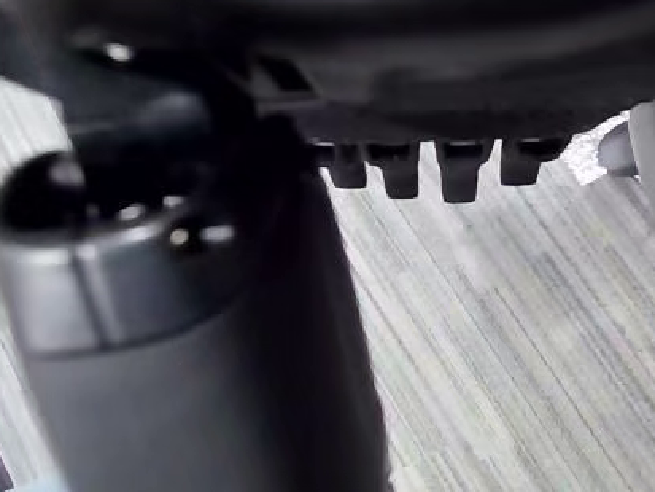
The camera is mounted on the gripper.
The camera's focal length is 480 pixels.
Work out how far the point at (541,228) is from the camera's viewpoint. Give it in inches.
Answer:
The point at (541,228) sits about 26.4 in away.
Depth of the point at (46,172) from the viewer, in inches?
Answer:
Looks like 2.2 in.
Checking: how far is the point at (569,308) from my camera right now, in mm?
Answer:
Roughly 674 mm.
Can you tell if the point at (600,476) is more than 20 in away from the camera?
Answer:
Yes.
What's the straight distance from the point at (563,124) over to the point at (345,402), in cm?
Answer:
roughly 5.5 cm
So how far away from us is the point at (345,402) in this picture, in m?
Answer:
Somewhere near 0.066 m.
